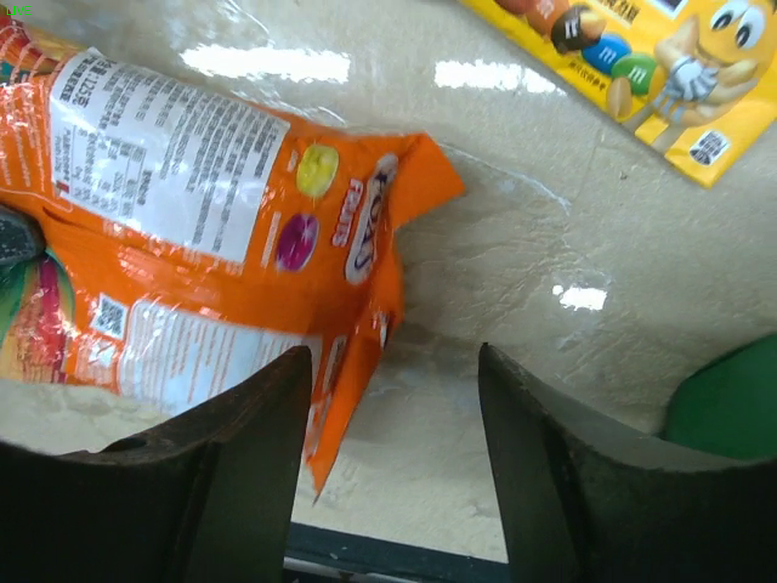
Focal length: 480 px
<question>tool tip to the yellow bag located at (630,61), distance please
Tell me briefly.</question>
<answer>Looks like 4.3 in.</answer>
